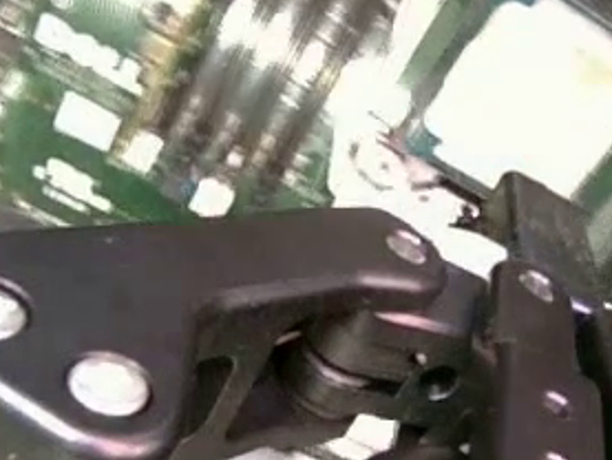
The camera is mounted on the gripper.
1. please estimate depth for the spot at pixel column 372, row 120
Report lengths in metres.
approximately 0.227 metres
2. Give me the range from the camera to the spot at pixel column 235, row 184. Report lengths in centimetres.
approximately 23.4 centimetres
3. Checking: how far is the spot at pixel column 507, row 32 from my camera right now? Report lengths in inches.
approximately 8.0 inches
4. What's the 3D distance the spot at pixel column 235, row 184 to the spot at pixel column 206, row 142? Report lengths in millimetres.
approximately 13 millimetres
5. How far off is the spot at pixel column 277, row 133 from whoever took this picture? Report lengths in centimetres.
approximately 23.3 centimetres
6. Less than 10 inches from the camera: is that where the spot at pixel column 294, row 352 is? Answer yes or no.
yes
